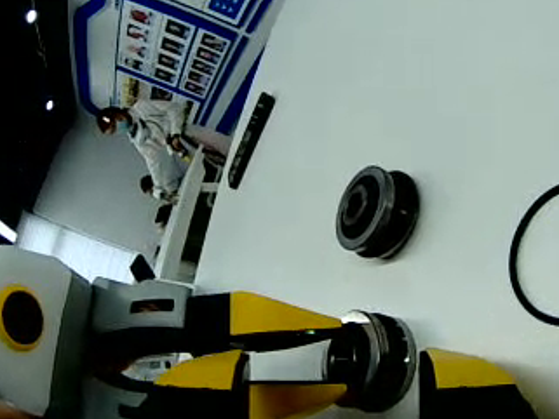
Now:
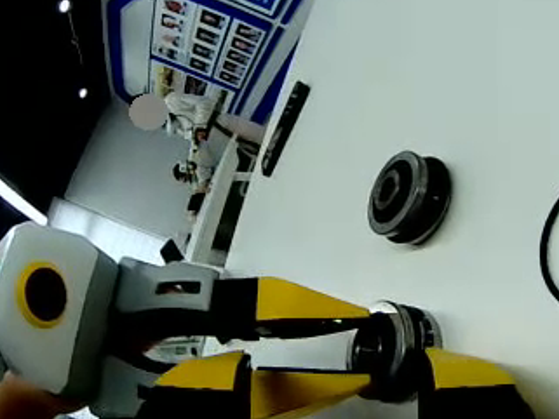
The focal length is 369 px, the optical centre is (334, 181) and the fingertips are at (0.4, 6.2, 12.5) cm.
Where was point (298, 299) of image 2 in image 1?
[271, 313]
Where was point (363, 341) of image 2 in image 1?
[337, 351]
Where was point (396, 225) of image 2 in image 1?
[364, 240]
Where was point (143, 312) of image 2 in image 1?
[119, 331]
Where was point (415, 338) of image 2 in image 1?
[389, 346]
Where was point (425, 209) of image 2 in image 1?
[393, 224]
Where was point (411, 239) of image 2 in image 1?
[380, 253]
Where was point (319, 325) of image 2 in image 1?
[293, 338]
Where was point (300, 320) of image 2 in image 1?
[273, 333]
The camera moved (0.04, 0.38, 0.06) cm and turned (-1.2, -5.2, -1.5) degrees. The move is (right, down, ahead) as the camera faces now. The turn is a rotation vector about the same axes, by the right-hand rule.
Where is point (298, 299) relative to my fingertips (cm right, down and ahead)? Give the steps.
In image 1: (271, 313)
Lens distortion: small
Without the rotation = (271, 313) rotated by (1.2, 5.2, 1.5) degrees = (302, 302)
Disparity in x = 302 - 298 = 4 px, too small to triangulate
Depth: about 14.5 cm
Right of the camera: about -1.5 cm
Down from the camera: about 4.8 cm
From the fingertips = (right, down, depth) - fingertips = (-1.5, 4.8, 14.5) - (0.4, 6.2, 12.5) = (-1.9, -1.4, 2.0) cm
Between the fingers? no
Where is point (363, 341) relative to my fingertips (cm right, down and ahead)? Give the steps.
In image 1: (337, 351)
Lens distortion: too large to triangulate
Depth: about 13.7 cm
Right of the camera: about 1.1 cm
Down from the camera: about 6.4 cm
From the fingertips = (right, down, depth) - fingertips = (1.1, 6.4, 13.7) - (0.4, 6.2, 12.5) = (0.7, 0.2, 1.2) cm
Between the fingers? maybe
